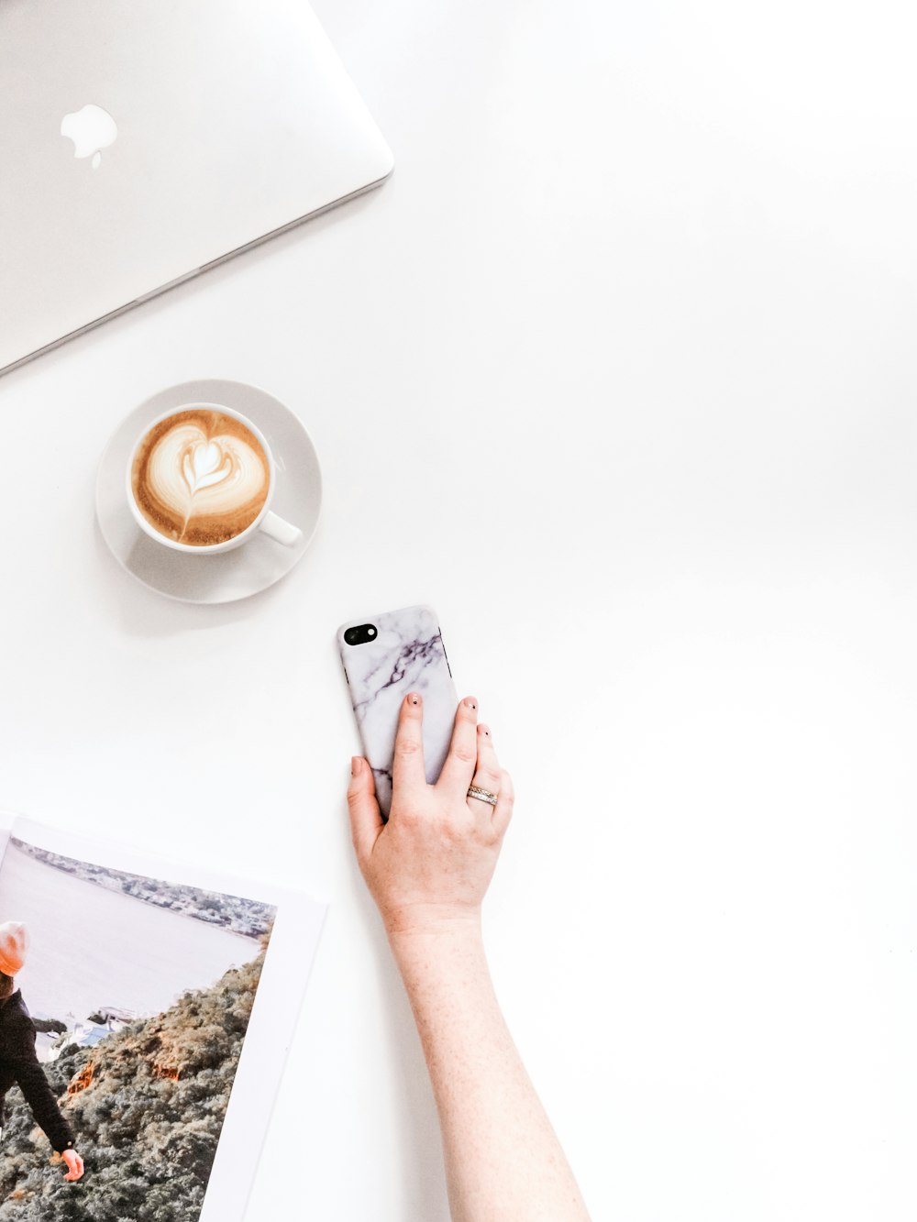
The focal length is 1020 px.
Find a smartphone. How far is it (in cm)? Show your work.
Pixel: (389, 679)
Edges: (387, 817), (392, 611)
Size in the image = sqrt((392 - 387)^2 + (817 - 611)^2) = 206 px
True size: about 13.4 cm
Depth = focal length * true size / size in the image = 1020 * 13.4 / 206 = 66.3 cm
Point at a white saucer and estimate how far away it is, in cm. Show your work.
Pixel: (252, 553)
Edges: (127, 569), (303, 428)
Size in the image = sqrt((303 - 127)^2 + (569 - 428)^2) = 226 px
True size: about 14.5 cm
Depth = focal length * true size / size in the image = 1020 * 14.5 / 226 = 65.4 cm
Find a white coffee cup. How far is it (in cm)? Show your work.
Pixel: (252, 528)
Edges: (138, 437), (292, 546)
Size in the image = sqrt((292 - 138)^2 + (546 - 437)^2) = 189 px
True size: about 11.7 cm
Depth = focal length * true size / size in the image = 1020 * 11.7 / 189 = 63.1 cm
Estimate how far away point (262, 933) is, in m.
0.642
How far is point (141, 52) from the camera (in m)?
0.628
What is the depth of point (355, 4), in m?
0.701
